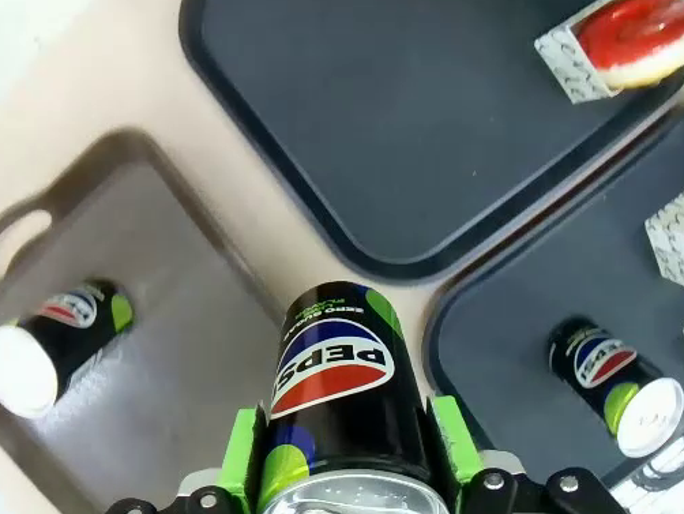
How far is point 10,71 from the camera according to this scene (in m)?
0.296

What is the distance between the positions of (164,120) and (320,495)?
0.915 feet

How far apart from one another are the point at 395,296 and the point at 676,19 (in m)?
0.262

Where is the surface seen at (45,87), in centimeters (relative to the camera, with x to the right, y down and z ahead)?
(-21.3, -12.7, 30.1)

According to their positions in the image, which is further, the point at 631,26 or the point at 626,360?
the point at 626,360

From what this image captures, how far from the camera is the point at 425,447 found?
119 millimetres

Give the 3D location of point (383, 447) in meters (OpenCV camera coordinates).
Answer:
(0.010, 0.045, 0.110)

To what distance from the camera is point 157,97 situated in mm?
307

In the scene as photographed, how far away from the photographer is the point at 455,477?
104 mm

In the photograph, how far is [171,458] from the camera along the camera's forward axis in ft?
1.184

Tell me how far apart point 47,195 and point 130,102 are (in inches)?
3.39

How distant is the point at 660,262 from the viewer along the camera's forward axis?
13.43 inches

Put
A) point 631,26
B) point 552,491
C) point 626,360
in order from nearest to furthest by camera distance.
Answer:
1. point 552,491
2. point 631,26
3. point 626,360

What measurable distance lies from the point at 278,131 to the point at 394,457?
0.249 metres

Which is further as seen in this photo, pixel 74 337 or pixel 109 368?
pixel 109 368

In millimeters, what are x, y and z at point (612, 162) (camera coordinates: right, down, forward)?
(201, -71, 326)

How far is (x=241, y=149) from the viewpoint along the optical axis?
1.044ft

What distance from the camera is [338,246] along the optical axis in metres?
0.327

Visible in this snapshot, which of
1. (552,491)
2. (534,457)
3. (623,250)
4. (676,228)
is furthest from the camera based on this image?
(534,457)

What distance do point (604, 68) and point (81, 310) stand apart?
0.347 m

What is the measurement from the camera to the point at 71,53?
29.7 centimetres

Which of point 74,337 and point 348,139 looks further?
point 348,139

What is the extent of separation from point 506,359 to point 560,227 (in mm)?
106
